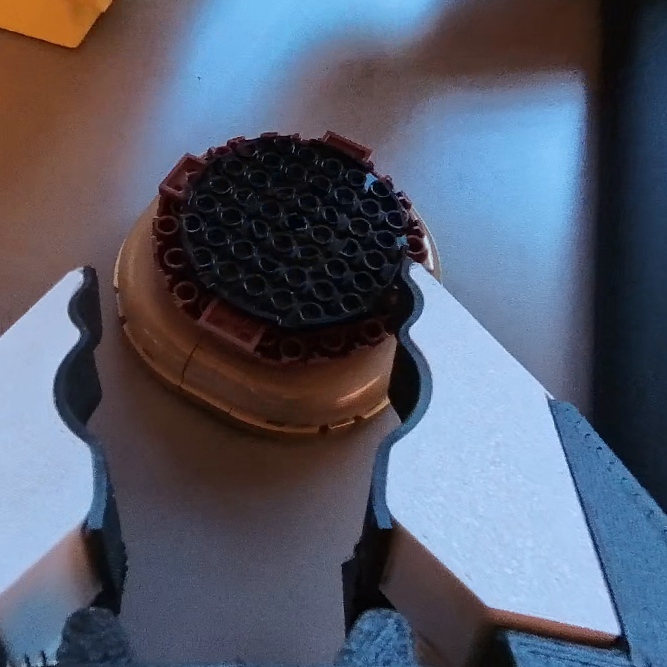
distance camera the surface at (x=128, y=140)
20.3 centimeters from the camera.
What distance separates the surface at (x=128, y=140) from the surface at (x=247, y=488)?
My estimate is 13.6 centimeters.
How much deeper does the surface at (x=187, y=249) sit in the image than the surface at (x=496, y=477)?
Just about 6.5 centimeters.
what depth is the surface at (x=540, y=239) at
Estimated at 22.4 centimeters.
